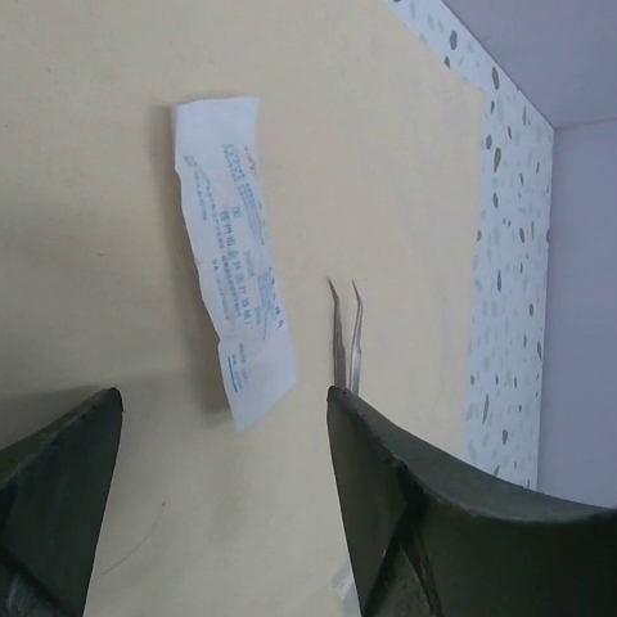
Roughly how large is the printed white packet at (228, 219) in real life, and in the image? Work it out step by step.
Actual size: about 11.6 cm
Opposite edges: (212, 99), (257, 419)
Apparent size = sqrt((257 - 212)^2 + (419 - 99)^2) = 323 px
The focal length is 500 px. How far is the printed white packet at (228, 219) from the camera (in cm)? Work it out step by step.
Depth = focal length * actual size / apparent size = 500 * 11.6 / 323 = 18.0 cm
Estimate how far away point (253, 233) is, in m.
0.18
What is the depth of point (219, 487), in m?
0.19
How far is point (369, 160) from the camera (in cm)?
26.6
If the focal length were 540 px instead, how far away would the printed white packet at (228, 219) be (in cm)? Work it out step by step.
Depth = focal length * actual size / apparent size = 540 * 11.6 / 323 = 19.4 cm
